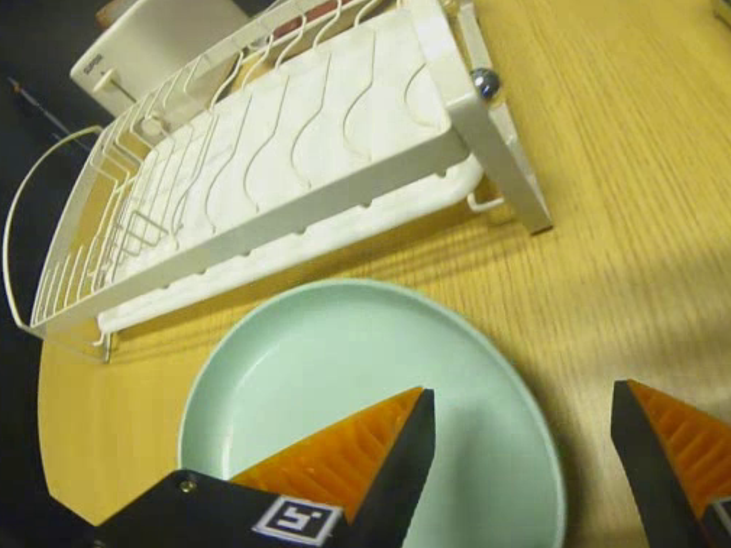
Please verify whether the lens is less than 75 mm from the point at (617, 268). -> No.
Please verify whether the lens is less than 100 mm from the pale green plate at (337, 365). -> No.
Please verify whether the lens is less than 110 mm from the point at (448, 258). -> No.
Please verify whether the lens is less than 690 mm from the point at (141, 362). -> Yes.
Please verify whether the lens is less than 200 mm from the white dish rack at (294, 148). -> No.
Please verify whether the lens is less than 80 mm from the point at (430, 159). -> No.
